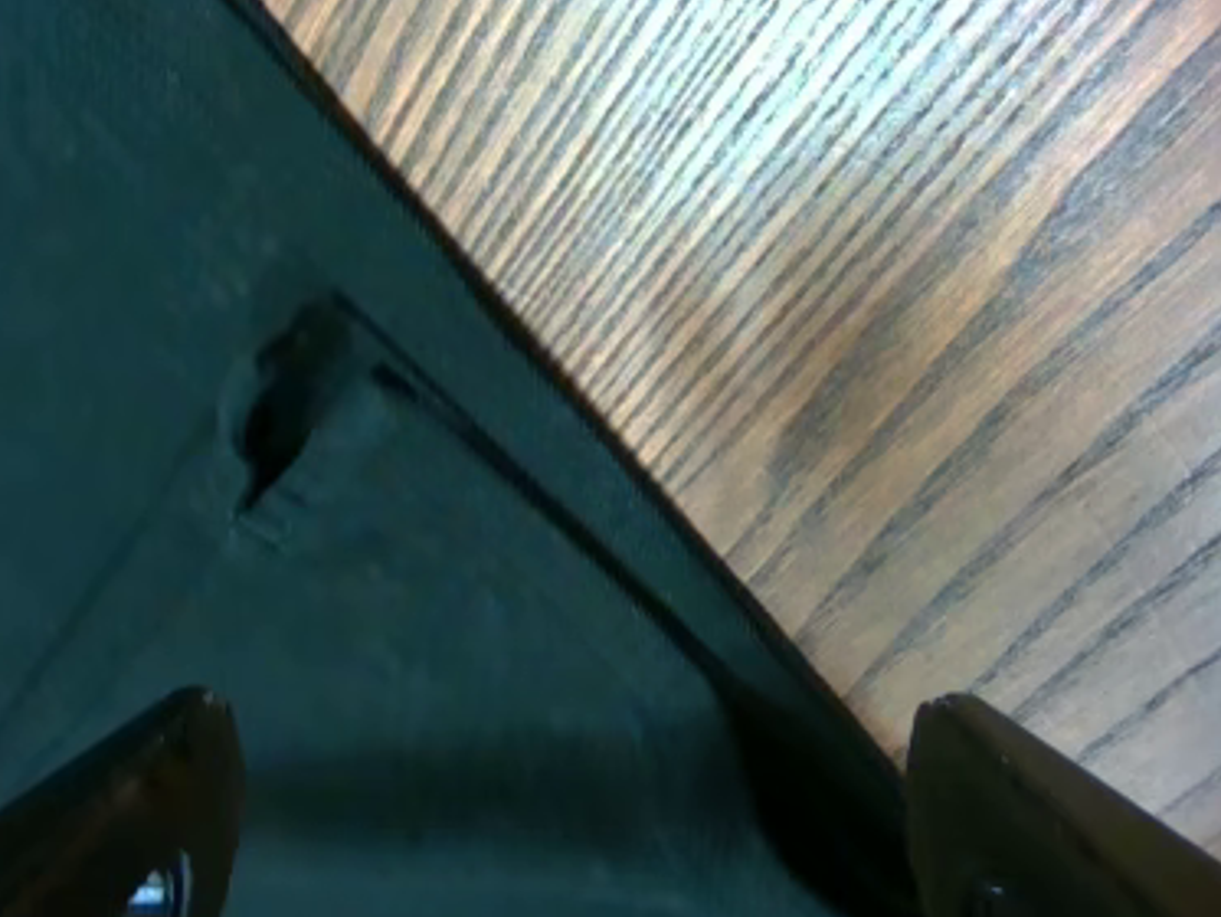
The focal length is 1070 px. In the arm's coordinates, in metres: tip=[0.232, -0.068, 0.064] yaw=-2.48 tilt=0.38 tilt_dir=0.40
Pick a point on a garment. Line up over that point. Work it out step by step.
Garment: pixel (50, 414)
Going straight down, the gripper lands at: (750, 444)
Offset right in the image ≈ -0.145 m
Offset up in the image ≈ -0.017 m (measured in the arm's xy plane; from this camera angle, the point appears above the landing spot)
Image right, in the arm's axes = (cos(yaw), sin(yaw)) = (cos(-2.48), sin(-2.48)) = (-0.789, -0.614)
Image up, in the arm's axes = (-sin(yaw), cos(yaw)) = (0.614, -0.789)
Move = offset right × image right + offset up × image up = -0.145 × (-0.789, -0.614) + (-0.017) × (0.614, -0.789) = (0.104, 0.102) m
New position = tip + move = (0.232, -0.068) + (0.104, 0.102) = (0.336, 0.034) m
Distance to move = √(0.104² + 0.102²) = 0.146 m
Already lined up (within 0.02 m)? 0.146 ≥ 0.02, so no
